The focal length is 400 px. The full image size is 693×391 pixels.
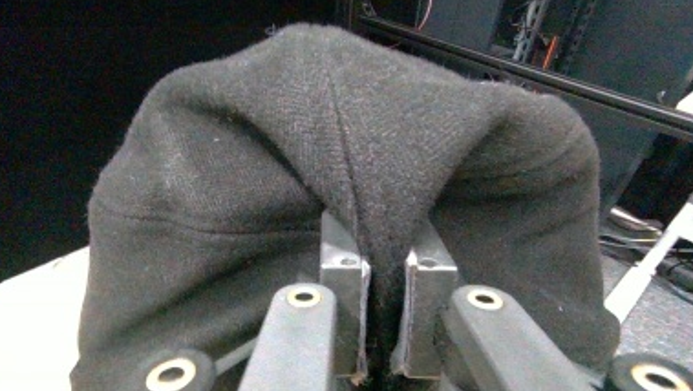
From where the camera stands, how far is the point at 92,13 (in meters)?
0.743

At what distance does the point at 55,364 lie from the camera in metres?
0.406

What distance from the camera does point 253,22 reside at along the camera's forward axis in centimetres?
106.3

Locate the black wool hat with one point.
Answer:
(346, 212)

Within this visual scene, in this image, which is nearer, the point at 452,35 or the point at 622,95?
the point at 622,95

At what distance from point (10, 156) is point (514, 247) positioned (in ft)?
3.110

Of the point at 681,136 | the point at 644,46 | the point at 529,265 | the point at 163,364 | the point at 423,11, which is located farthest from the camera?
the point at 423,11

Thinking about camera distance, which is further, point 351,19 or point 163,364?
point 351,19

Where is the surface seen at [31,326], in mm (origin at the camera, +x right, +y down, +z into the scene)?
(-367, 152, 440)

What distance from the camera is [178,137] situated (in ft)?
0.332

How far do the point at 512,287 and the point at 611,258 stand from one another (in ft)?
6.030

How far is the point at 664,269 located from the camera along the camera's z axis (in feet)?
5.149

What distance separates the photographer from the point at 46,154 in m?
0.790

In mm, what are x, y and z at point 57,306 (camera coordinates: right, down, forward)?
(-354, 135, 464)

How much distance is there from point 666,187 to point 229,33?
6.233 feet

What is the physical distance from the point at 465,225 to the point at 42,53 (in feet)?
2.908

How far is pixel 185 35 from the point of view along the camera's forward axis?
92.1 centimetres

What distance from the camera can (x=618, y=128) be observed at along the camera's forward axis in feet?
4.038
